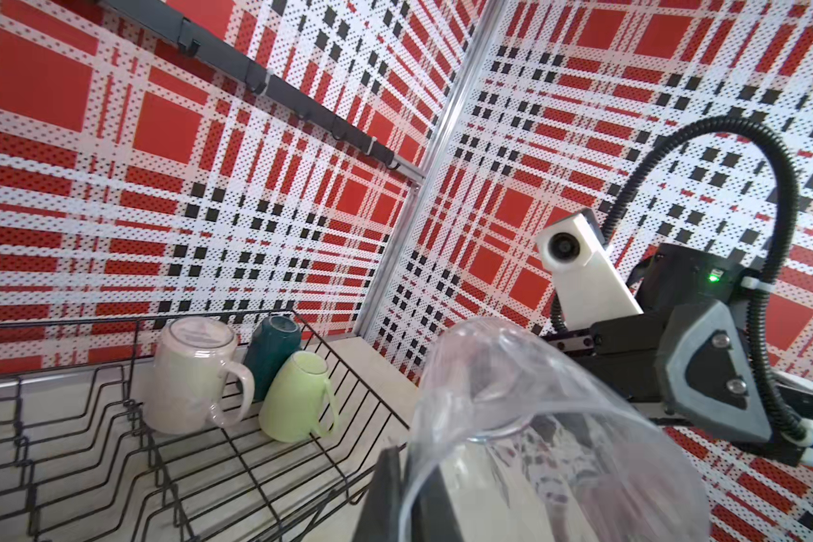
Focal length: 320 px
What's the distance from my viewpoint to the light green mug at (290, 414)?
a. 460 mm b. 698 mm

a

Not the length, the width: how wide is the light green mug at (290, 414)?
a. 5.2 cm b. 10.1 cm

b

